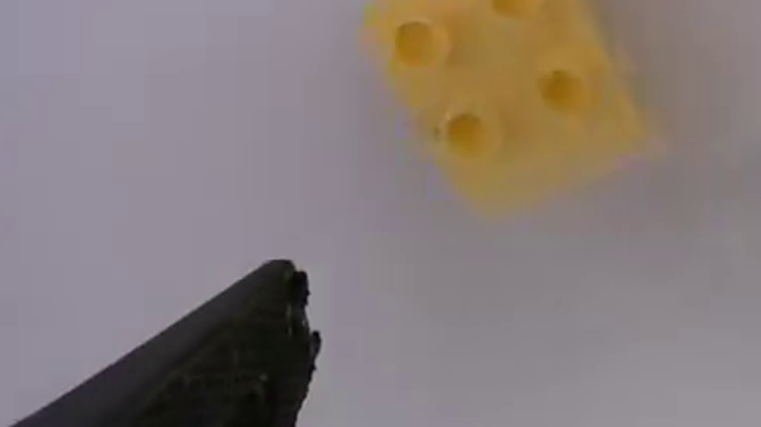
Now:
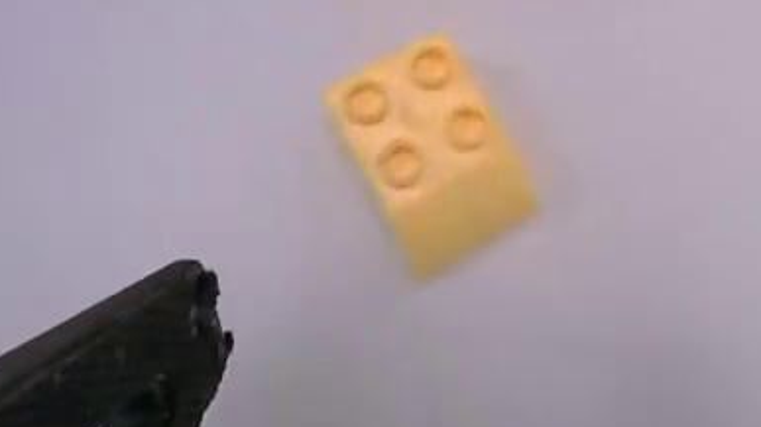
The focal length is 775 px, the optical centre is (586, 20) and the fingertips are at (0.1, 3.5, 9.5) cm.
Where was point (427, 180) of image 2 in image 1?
[502, 133]
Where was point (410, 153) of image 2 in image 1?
[480, 105]
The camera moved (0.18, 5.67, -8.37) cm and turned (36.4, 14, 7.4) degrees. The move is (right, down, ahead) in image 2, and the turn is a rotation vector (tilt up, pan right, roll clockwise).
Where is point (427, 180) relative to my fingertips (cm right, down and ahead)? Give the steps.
In image 1: (502, 133)
Lens distortion: small
With the camera's turn undone = (502, 133) rotated by (-36.4, -14, -7.4) degrees = (281, 861)
Disparity in y = 861 - 180 = 681 px
Pixels from centre = 861 - 20 = 841 px
Depth = (focal length × move down - pixels from centre × move ahead) / disparity = (775 × 5.67 - 841 × (-8.37)) / 681 = (4394.25 - (-7039.17)) / 681 = 11433.42 / 681 = 16.8 cm
Right of the camera = (x - centre x) × depth / focal length = (427 - 586) × 16.8 / 775 = -3.4 cm
Down from the camera = (y - centre y) × depth / focal length = (180 - 20) × 16.8 / 775 = 3.5 cm
Offset = (right, down, depth) - fingertips = (-3.4, 3.5, 16.8) - (0.1, 3.5, 9.5) = (-3.5, 0.0, 7.3) cm
Is that point where the fingertips would close? no
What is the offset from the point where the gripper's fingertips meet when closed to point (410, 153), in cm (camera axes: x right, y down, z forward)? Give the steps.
In image 1: (480, 105)
Lens distortion: small
With the camera's turn undone = (480, 105) rotated by (-36.4, -14, -7.4) degrees = (248, 813)
Disparity in y = 813 - 153 = 660 px
Pixels from centre = 813 - 20 = 793 px
Depth = (focal length × move down - pixels from centre × move ahead) / disparity = (775 × 5.67 - 793 × (-8.37)) / 660 = (4394.25 - (-6637.41)) / 660 = 11031.66 / 660 = 16.7 cm
Right of the camera = (x - centre x) × depth / focal length = (410 - 586) × 16.7 / 775 = -3.8 cm
Down from the camera = (y - centre y) × depth / focal length = (153 - 20) × 16.7 / 775 = 2.9 cm
Offset = (right, down, depth) - fingertips = (-3.8, 2.9, 16.7) - (0.1, 3.5, 9.5) = (-3.9, -0.6, 7.2) cm
Is that point where the fingertips would close? no
